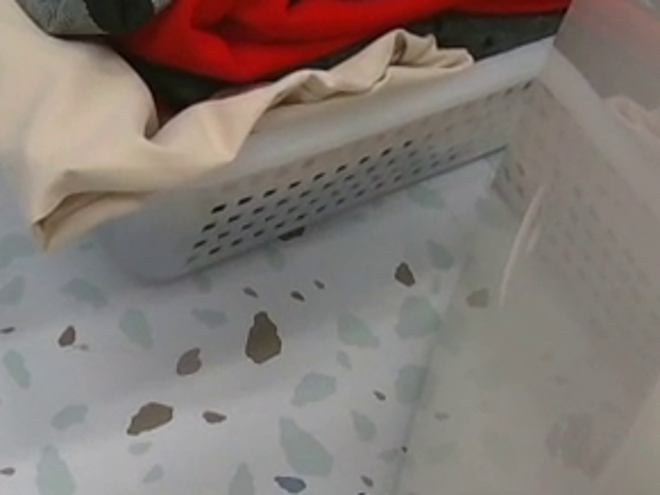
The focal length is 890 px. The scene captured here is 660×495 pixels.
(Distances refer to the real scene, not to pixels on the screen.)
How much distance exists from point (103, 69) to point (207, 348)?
0.128m

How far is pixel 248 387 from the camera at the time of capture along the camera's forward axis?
33.7 cm

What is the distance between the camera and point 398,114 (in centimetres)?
29.2

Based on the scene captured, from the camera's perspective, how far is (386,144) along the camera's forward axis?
33.9cm

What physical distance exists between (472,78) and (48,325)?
0.585 feet

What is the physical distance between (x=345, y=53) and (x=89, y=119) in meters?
0.084

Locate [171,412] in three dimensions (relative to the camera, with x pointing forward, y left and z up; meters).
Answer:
(0.322, 0.059, -0.061)

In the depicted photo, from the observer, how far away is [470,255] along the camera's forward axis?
35.5cm

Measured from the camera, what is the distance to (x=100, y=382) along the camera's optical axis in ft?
1.060

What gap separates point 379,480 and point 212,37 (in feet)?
0.547

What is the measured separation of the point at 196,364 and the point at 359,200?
108 mm

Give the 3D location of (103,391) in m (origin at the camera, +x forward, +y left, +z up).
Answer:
(0.321, 0.085, -0.054)

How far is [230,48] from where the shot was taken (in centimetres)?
26.3

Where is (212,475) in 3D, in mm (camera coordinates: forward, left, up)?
(309, 42, -82)

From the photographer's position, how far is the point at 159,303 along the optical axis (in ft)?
1.158

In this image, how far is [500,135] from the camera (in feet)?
1.364

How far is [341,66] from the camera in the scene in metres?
0.280

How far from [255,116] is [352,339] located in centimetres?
13.8
